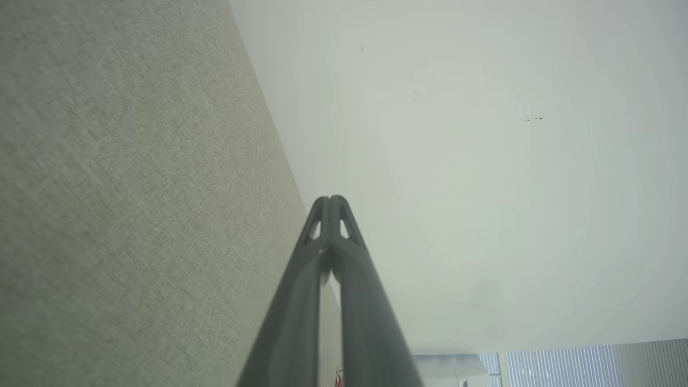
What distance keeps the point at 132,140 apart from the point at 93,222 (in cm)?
5.5

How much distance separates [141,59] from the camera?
173 millimetres

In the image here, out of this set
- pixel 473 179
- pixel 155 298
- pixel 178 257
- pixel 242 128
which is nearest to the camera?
pixel 155 298

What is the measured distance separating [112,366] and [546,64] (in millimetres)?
743

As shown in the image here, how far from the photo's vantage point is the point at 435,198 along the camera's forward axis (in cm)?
71.3

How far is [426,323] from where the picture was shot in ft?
3.509

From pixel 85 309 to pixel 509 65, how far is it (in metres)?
0.686

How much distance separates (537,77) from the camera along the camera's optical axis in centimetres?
53.2

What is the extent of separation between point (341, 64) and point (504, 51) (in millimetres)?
324

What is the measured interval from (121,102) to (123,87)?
0.035ft

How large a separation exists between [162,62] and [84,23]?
0.179ft

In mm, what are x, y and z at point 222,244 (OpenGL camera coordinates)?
(-104, -53, -230)

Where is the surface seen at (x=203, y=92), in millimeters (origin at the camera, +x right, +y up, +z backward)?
(-124, 83, -236)

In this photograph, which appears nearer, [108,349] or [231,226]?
[108,349]

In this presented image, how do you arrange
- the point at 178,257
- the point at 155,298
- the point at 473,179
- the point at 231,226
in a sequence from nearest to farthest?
1. the point at 155,298
2. the point at 178,257
3. the point at 231,226
4. the point at 473,179

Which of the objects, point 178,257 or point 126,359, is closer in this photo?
point 126,359

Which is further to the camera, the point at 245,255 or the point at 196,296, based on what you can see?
the point at 245,255

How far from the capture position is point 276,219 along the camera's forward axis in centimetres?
34.6

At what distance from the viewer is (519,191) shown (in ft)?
2.271

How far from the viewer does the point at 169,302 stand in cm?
17.2

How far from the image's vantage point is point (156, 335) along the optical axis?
0.526 feet

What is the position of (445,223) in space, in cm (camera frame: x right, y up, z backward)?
(30.0, -11.2, -76.2)

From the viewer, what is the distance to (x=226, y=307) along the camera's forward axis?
0.737 ft
